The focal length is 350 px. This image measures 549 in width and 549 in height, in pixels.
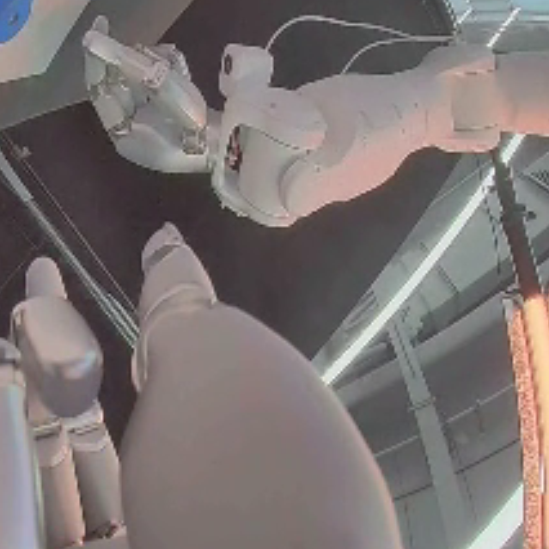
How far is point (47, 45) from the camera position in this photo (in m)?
0.287

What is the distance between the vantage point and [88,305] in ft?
2.563

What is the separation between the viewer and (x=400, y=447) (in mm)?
2740

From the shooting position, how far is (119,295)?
2.977ft

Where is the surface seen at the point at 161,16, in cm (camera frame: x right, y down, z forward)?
(-17.7, -38.7, 56.3)

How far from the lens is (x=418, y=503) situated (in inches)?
98.81

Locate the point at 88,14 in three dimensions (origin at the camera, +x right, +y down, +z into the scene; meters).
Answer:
(-0.186, -0.247, 0.320)

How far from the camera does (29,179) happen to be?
0.723 metres

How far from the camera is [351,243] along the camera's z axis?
4.888 ft

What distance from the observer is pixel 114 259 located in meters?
0.928

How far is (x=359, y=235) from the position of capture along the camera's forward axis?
1499 millimetres
